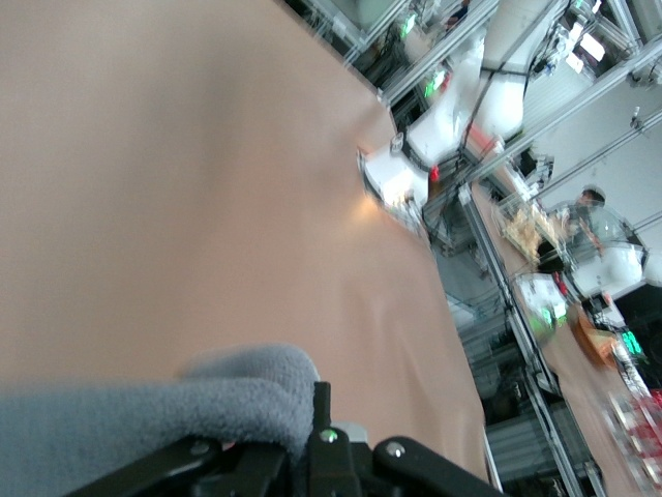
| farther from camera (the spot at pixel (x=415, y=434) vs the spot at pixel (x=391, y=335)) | the spot at pixel (x=391, y=335) |
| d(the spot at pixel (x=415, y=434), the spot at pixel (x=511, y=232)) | 181 centimeters |
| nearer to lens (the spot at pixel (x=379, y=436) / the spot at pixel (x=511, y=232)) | the spot at pixel (x=379, y=436) |
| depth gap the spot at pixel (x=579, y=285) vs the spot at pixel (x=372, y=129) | 69 centimeters |
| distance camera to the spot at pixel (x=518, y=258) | 209 centimeters |
